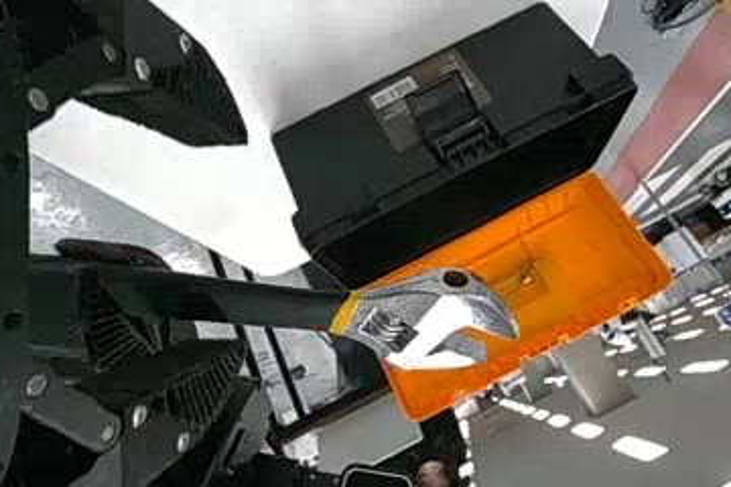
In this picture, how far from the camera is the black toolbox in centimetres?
41.2
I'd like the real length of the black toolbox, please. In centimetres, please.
34.0
